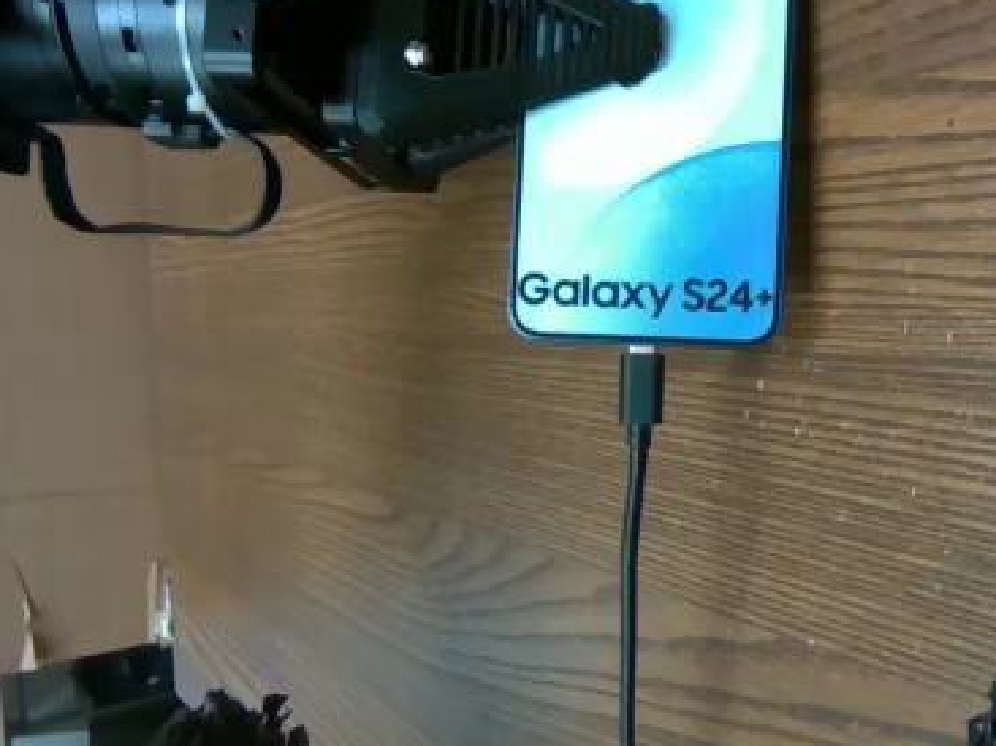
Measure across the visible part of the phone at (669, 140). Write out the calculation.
Actual size ≈ 7.2 cm
Edge pixels: (523, 134), (786, 146)
Size in the image = sqrt((786 - 523)^2 + (146 - 134)^2) = 263 px
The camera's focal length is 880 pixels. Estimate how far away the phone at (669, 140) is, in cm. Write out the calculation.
Depth = focal length * actual size / size in the image = 880 * 7.2 / 263 = 24.1 cm
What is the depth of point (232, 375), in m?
0.64
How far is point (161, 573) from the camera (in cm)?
82.0
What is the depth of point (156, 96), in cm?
24.5
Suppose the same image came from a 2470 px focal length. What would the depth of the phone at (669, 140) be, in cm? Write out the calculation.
Depth = focal length * actual size / size in the image = 2470 * 7.2 / 263 = 67.6 cm
